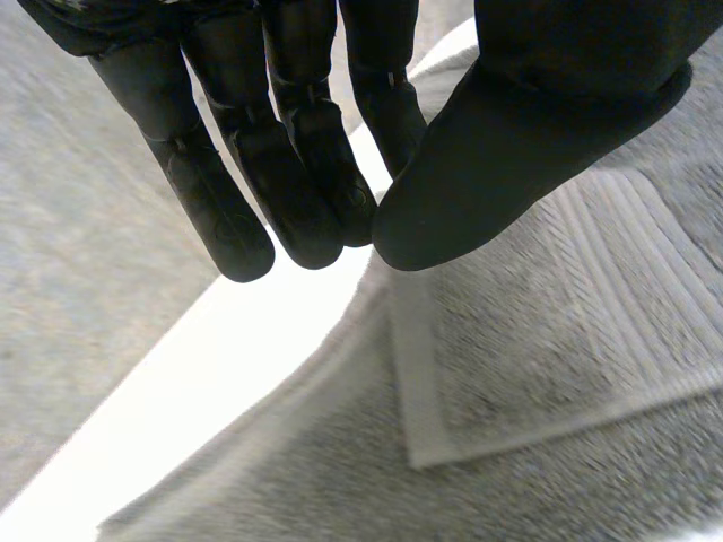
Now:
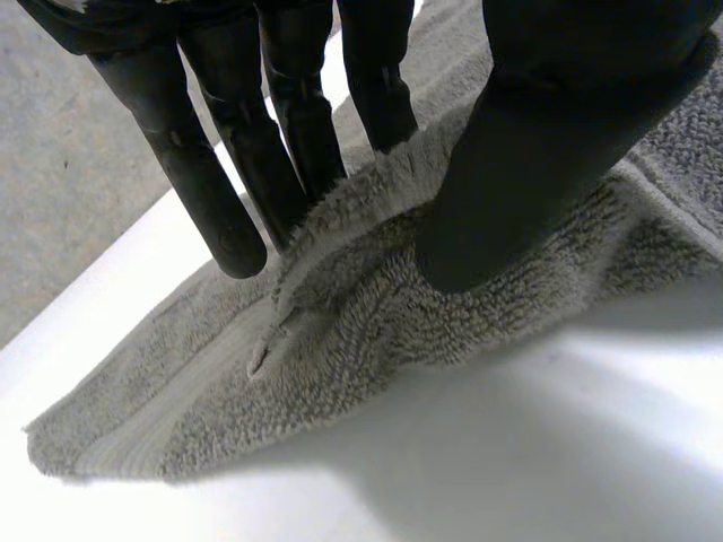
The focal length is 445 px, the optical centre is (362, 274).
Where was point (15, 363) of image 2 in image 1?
out of view
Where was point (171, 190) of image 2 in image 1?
[140, 365]
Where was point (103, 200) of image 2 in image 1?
[53, 391]
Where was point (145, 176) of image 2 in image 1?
[108, 354]
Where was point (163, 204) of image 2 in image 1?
[130, 386]
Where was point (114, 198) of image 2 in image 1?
[68, 386]
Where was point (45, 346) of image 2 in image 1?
out of view
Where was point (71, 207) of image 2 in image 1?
[10, 407]
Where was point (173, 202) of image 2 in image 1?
[143, 382]
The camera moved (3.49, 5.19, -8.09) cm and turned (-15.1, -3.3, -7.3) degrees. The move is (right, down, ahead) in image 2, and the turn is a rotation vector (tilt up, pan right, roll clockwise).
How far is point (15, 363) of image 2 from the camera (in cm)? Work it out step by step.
In image 1: out of view, so can't triangulate
Estimated depth ≈ 47.5 cm
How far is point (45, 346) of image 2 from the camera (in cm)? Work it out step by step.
In image 1: out of view, so can't triangulate
Estimated depth ≈ 46.5 cm
